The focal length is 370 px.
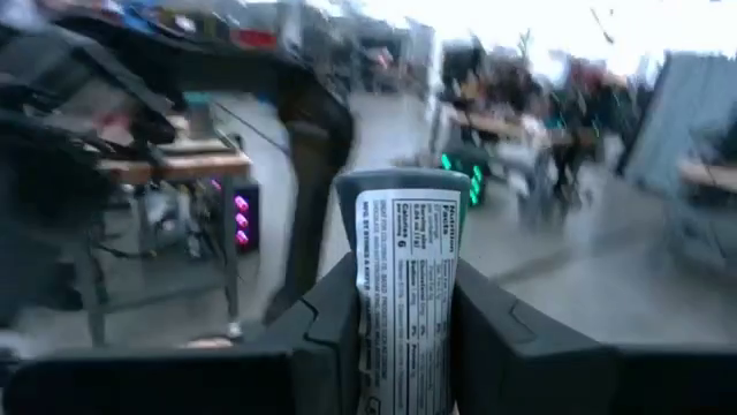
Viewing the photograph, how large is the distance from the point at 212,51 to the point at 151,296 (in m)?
1.709

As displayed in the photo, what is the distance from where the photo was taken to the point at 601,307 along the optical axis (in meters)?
2.154

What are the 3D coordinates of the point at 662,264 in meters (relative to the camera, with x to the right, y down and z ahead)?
(2.126, 0.419, 2.659)

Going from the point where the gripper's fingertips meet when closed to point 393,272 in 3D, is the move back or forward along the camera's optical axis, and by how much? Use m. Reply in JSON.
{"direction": "back", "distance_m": 0.032}

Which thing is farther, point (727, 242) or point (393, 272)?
point (727, 242)

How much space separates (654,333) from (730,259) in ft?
2.691

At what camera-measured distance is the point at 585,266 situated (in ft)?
8.403

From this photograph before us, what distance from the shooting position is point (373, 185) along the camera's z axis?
78mm

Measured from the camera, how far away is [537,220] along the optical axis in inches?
123.22

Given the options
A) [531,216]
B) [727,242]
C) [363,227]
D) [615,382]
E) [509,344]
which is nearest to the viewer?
[615,382]

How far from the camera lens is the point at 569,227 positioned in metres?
3.110

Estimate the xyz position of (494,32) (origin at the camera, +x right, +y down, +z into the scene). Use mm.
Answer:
(1294, -1755, 3767)

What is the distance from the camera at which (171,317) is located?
1.676 m

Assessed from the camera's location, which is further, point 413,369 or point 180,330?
point 180,330

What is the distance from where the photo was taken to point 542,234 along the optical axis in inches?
116.62

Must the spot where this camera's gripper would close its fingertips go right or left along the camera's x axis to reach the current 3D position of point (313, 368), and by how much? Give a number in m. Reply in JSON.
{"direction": "left", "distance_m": 0.017}

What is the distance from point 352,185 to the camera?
3.21 inches

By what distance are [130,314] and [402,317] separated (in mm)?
1977

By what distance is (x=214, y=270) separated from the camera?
1.912 meters

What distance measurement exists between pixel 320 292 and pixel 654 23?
4.441 meters

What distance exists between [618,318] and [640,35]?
2.758 meters

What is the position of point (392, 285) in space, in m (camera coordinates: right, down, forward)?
(0.005, 0.016, 0.077)

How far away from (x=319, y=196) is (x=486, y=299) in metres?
0.390

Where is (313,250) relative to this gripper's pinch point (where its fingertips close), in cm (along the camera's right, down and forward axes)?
(-7.9, 3.9, 37.3)

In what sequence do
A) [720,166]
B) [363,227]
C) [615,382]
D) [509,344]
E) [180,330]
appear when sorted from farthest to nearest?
[720,166] → [180,330] → [363,227] → [509,344] → [615,382]

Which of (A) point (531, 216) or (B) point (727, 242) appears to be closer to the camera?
(B) point (727, 242)

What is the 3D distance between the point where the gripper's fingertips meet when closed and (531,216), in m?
3.327
